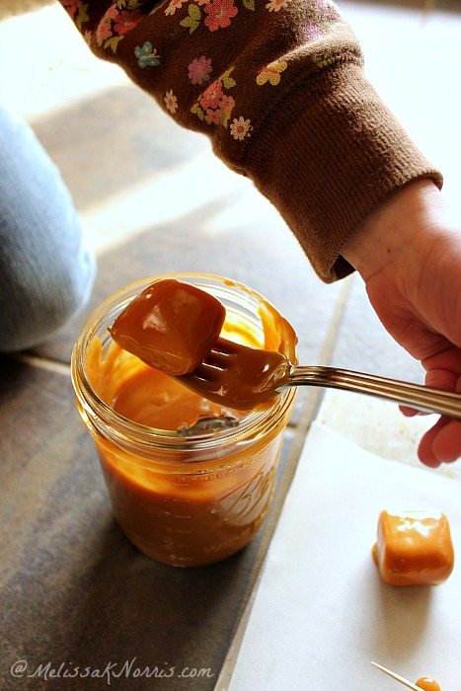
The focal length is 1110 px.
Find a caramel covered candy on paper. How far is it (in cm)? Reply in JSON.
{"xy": [414, 548], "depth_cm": 48.0}
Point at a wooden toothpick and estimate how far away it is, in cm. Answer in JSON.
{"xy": [397, 677], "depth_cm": 46.1}
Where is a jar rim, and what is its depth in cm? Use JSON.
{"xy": [156, 433], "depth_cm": 44.2}
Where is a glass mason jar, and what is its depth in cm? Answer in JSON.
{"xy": [184, 463], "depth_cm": 44.9}
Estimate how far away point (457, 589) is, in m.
0.49
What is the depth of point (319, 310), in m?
0.62
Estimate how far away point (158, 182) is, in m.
0.70
